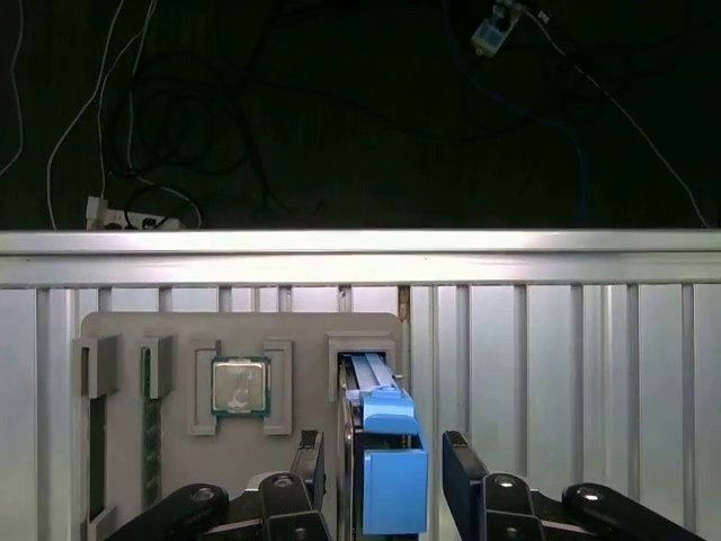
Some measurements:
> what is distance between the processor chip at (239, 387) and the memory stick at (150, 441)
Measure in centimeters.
6.2 centimeters
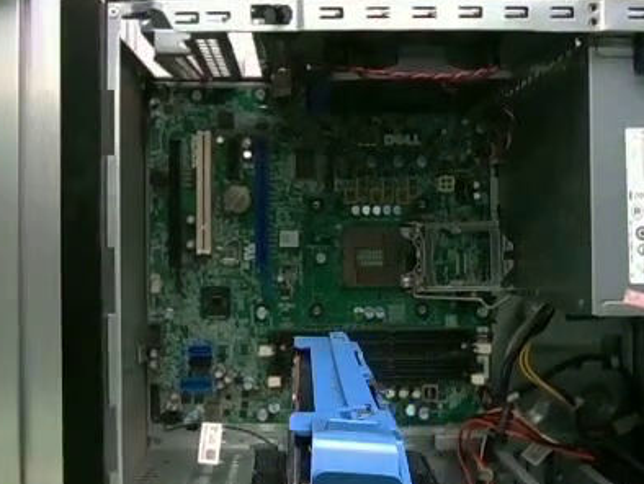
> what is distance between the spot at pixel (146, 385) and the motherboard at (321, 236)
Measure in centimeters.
16.4 centimeters
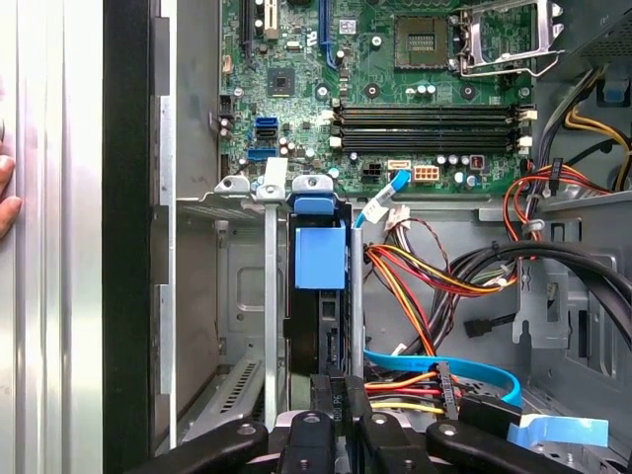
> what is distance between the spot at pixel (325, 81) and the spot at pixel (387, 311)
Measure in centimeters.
19.1 centimeters
